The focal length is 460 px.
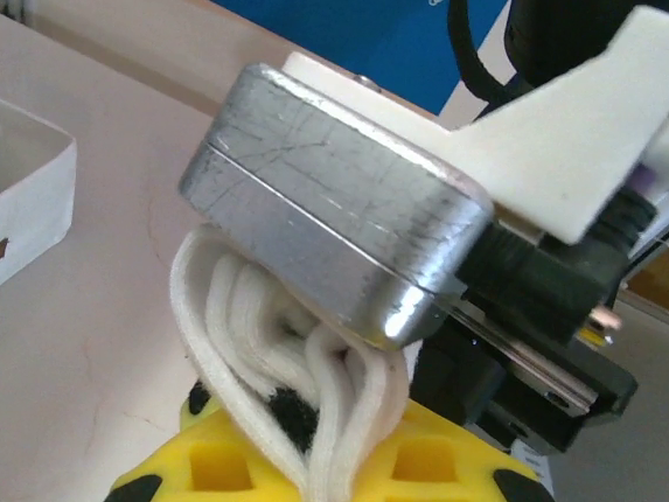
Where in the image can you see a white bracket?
(584, 117)

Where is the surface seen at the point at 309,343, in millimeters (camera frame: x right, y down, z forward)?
(-4, 13, 67)

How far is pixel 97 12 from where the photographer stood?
676 millimetres

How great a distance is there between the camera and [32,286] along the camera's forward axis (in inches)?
14.22

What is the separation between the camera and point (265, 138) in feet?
0.20

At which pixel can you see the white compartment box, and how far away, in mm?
[16,200], 303 mm

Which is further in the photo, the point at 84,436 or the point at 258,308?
the point at 84,436

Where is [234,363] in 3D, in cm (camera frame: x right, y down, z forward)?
(-1.5, 1.7, 6.8)

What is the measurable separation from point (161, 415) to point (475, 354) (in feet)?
0.95

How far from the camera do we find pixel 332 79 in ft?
0.20

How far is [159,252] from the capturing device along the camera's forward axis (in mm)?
442

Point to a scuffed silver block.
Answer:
[330, 223]

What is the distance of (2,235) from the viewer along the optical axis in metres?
0.30

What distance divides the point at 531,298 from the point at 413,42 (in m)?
0.65

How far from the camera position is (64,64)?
0.60 metres

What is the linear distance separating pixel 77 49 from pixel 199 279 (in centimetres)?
81.8

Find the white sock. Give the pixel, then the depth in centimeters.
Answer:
(252, 351), 6.7 centimeters

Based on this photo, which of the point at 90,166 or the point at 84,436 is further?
the point at 90,166

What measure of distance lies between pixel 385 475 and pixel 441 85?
2.163 feet

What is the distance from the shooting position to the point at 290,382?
0.07 metres

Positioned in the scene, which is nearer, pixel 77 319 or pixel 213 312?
pixel 213 312
